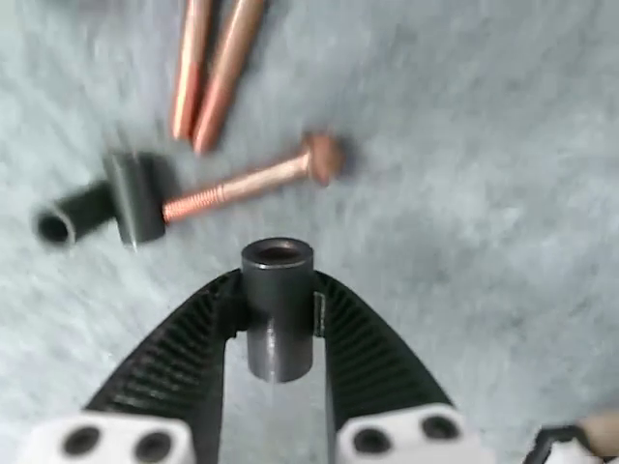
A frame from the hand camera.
The distance from the camera to the black sleeve near (279, 310) is 4.8 in.
The distance from the camera to the loose sleeves near (132, 199) is 6.3 in.
The single bolt near (250, 181) has a depth from the camera of 6.2 in.
Going straight from the loose sleeves near (132, 199) to the black sleeve near (279, 310) covers 2.9 in.
The estimated distance from the surface at (24, 410) to the single bolt near (250, 181) is 7.1 in.
Measured point to point, the surface at (481, 147) and the surface at (554, 163) are 1.0 in apart.
The surface at (426, 315) is at a depth of 7.0 in.
